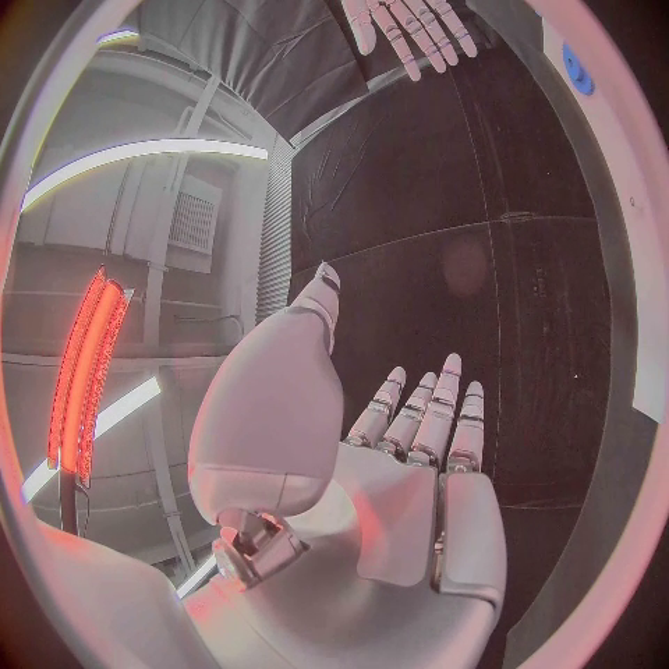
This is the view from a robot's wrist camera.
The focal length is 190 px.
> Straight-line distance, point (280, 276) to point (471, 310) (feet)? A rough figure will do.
4 ft
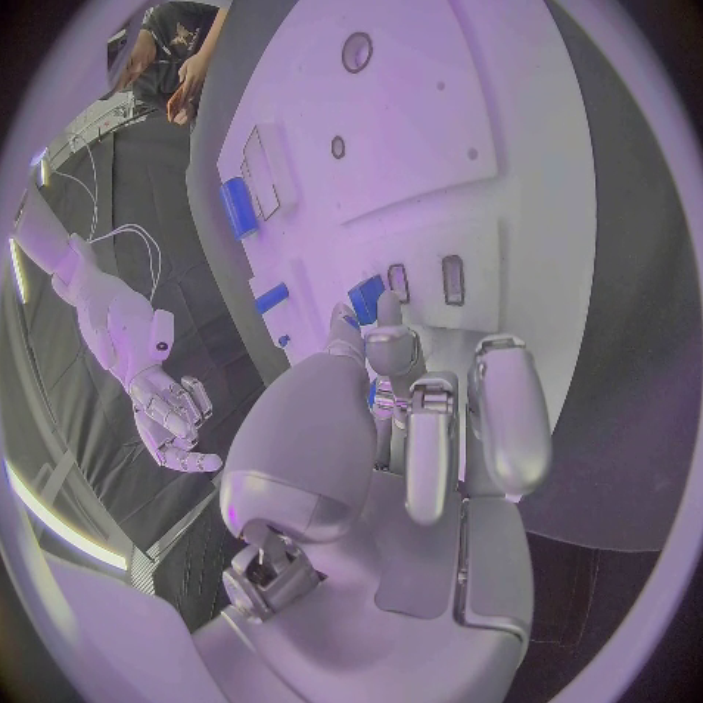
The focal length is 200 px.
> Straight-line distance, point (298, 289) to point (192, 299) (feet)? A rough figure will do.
3 ft
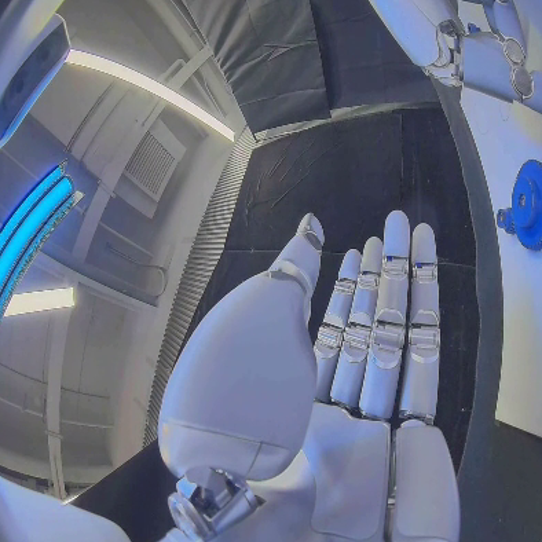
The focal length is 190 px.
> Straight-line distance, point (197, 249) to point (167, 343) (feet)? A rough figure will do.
2 ft
